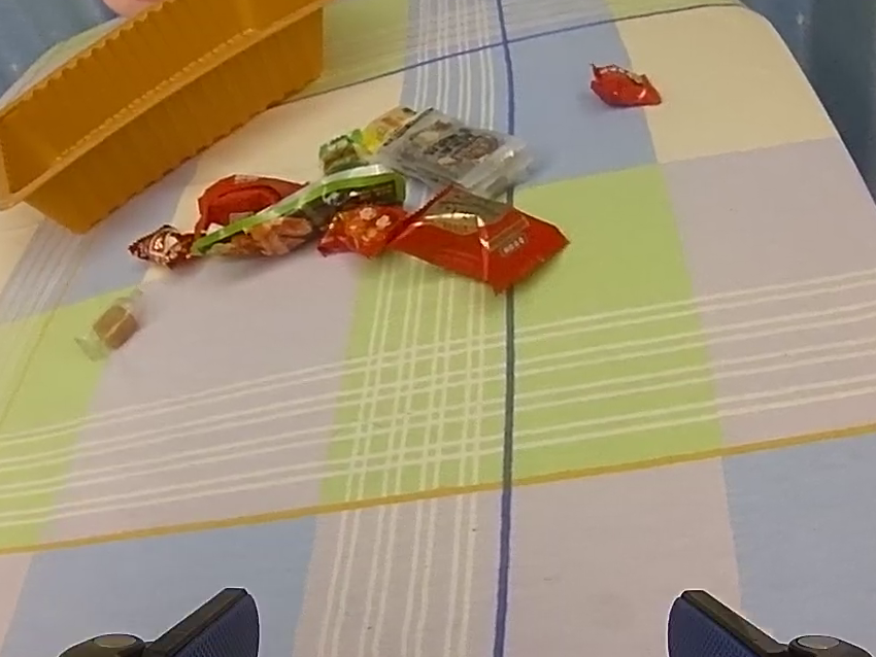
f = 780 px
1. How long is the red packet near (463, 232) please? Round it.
My estimate is 6 cm.
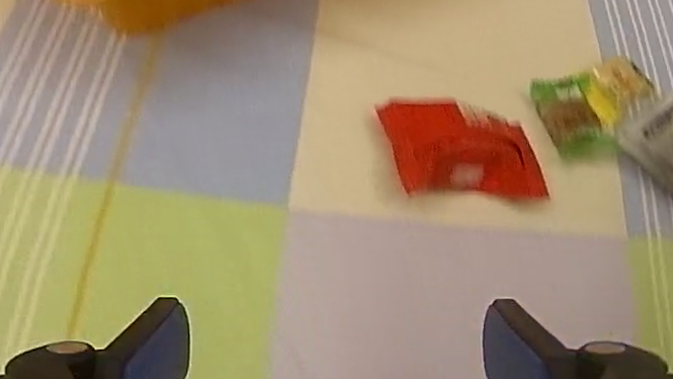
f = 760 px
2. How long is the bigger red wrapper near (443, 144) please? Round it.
My estimate is 6 cm.
